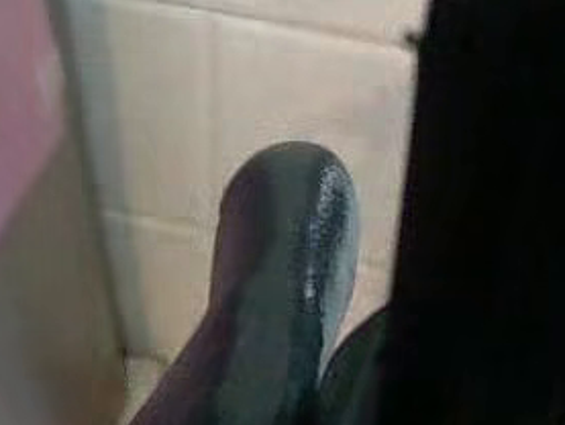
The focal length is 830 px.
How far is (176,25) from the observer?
66.8 centimetres

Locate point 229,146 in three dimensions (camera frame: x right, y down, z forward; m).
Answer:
(-0.045, -0.058, 0.737)

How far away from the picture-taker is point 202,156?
0.76 meters

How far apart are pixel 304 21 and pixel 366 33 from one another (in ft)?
0.16

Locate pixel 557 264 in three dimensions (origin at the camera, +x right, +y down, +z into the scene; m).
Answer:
(0.019, 0.004, 0.055)

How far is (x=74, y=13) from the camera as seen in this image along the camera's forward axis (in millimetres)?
690

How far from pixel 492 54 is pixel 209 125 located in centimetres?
68.3

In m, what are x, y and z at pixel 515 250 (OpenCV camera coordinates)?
(0.016, 0.003, 0.055)

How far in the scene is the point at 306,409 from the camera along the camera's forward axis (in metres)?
0.07

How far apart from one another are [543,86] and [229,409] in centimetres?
3.3

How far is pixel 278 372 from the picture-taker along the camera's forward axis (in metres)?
0.07

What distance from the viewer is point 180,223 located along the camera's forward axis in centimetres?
82.3

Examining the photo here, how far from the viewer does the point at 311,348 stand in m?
0.07

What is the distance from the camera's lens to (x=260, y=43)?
25.86 inches

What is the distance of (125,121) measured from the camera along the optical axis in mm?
755
